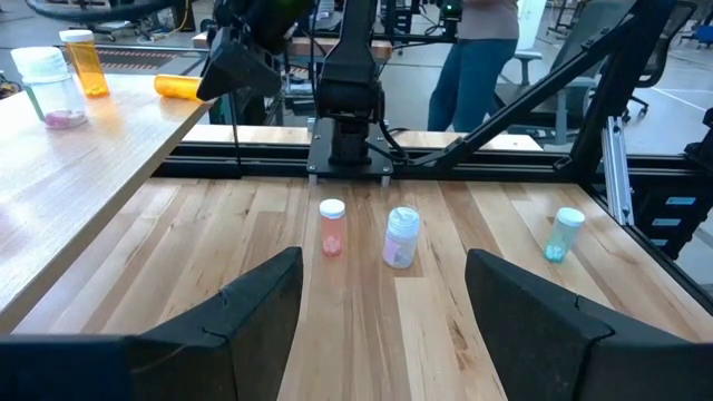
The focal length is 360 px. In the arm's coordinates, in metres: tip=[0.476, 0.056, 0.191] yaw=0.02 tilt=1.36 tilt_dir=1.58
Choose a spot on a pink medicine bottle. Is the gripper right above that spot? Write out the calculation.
Pink medicine bottle: pixel (332, 207)
Going straight down, the gripper lands: below the picture
Offset right in the picture ~ -0.034 m
Offset up in the picture ~ 0.234 m
Picture right, in the arm's axes = (cos(yaw), sin(yaw)) = (cos(0.02), sin(0.02)) = (1.000, 0.020)
Picture up, in the arm's axes = (-sin(yaw), cos(yaw)) = (-0.020, 1.000)
Move = offset right * picture right + offset up * picture up = -0.034 * (1.000, 0.020) + 0.234 * (-0.020, 1.000) = (-0.039, 0.233) m
New position = tip + move = (0.476, 0.056) + (-0.039, 0.233) = (0.437, 0.289) m
Distance to move = sqrt((-0.039)**2 + 0.233**2) = 0.236 m
Lined up (within 0.02 m)? 0.236 >= 0.02, so no
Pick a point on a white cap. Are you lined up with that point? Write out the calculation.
White cap: pixel (570, 216)
Going straight down, the gripper lands: below the picture
Offset right in the picture ~ 0.220 m
Offset up in the picture ~ 0.234 m
Picture right, in the arm's axes = (cos(yaw), sin(yaw)) = (cos(0.02), sin(0.02)) = (1.000, 0.020)
Picture up, in the arm's axes = (-sin(yaw), cos(yaw)) = (-0.020, 1.000)
Move = offset right * picture right + offset up * picture up = 0.220 * (1.000, 0.020) + 0.234 * (-0.020, 1.000) = (0.215, 0.238) m
New position = tip + move = (0.476, 0.056) + (0.215, 0.238) = (0.691, 0.294) m
Distance to move = sqrt(0.215**2 + 0.238**2) = 0.321 m
Lined up (within 0.02 m)? 0.321 >= 0.02, so no
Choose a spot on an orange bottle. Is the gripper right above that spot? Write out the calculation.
Orange bottle: pixel (78, 38)
Going straight down, the gripper lands: below the picture
Offset right in the picture ~ -0.282 m
Offset up in the picture ~ 0.297 m
Picture right, in the arm's axes = (cos(yaw), sin(yaw)) = (cos(0.02), sin(0.02)) = (1.000, 0.020)
Picture up, in the arm's axes = (-sin(yaw), cos(yaw)) = (-0.020, 1.000)
Move = offset right * picture right + offset up * picture up = -0.282 * (1.000, 0.020) + 0.297 * (-0.020, 1.000) = (-0.288, 0.291) m
New position = tip + move = (0.476, 0.056) + (-0.288, 0.291) = (0.188, 0.347) m
Distance to move = sqrt((-0.288)**2 + 0.291**2) = 0.409 m
Lined up (within 0.02 m)? 0.409 >= 0.02, so no
